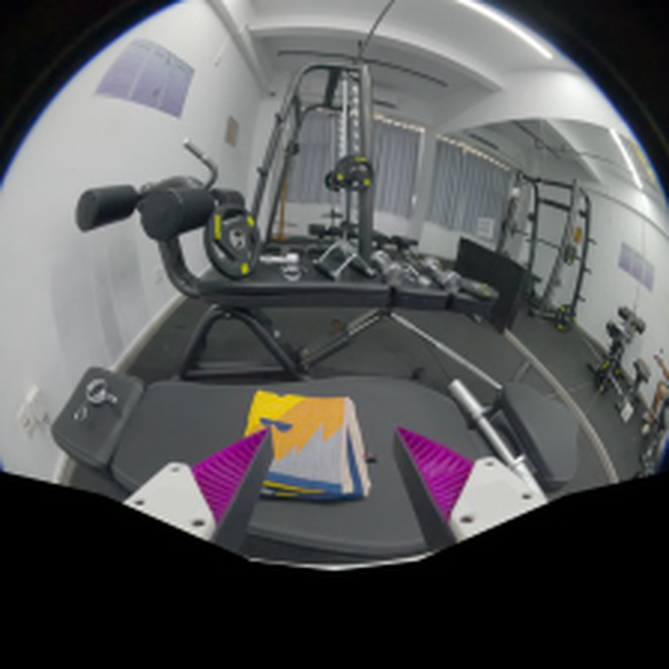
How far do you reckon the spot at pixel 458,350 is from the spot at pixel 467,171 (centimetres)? Close to 429.6 centimetres.
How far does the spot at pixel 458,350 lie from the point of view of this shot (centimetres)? It's 181.6 centimetres away.
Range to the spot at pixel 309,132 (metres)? Somewhere near 3.450 metres.
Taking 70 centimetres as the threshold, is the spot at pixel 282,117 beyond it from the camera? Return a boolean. True
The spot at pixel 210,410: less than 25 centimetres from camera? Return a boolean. False
